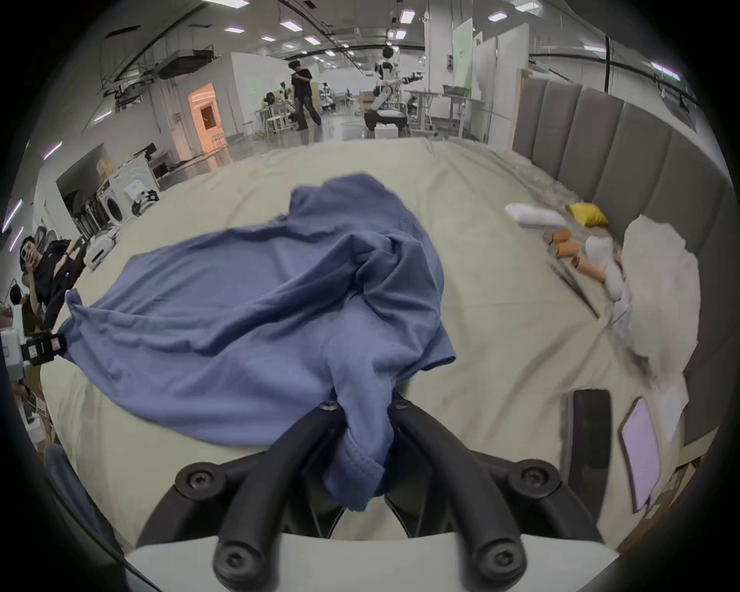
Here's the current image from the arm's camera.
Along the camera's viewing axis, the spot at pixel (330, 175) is 45 centimeters out.
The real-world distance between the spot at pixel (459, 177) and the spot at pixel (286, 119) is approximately 592 centimeters.
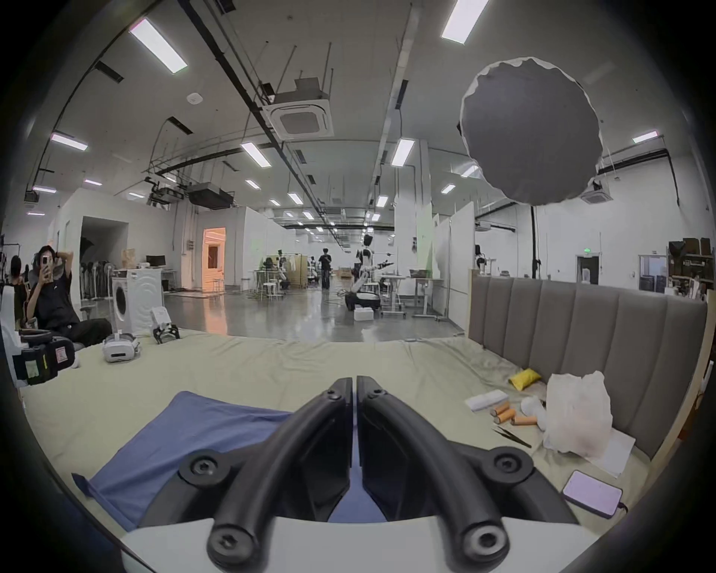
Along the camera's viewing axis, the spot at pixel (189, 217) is 576 centimeters out.
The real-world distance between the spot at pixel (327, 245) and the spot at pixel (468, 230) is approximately 551 centimeters.
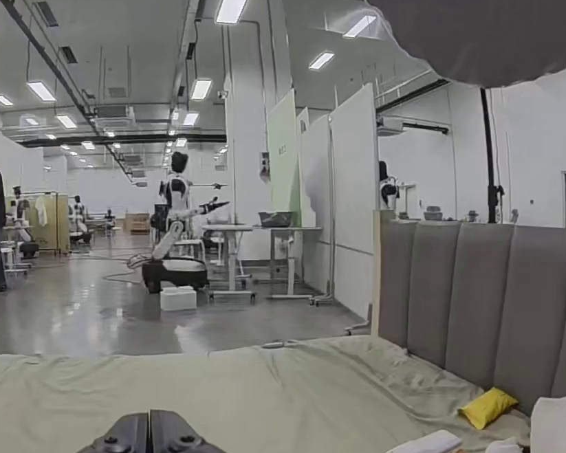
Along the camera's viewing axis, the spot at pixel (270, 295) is 404 centimeters out.
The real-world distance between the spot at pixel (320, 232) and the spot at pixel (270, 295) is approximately 82 centimeters.
